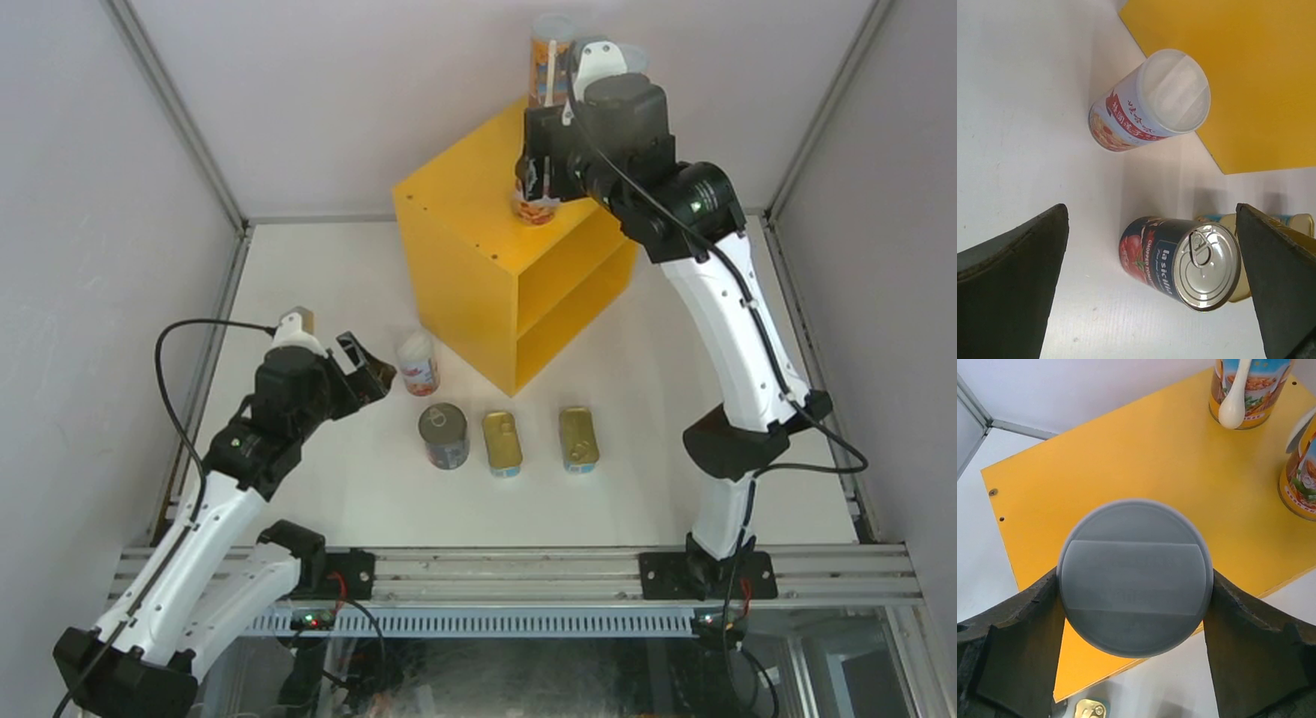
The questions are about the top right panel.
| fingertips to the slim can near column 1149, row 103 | 9.9 centimetres |
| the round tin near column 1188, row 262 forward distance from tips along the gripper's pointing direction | 2.1 centimetres |
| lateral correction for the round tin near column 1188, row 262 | right |
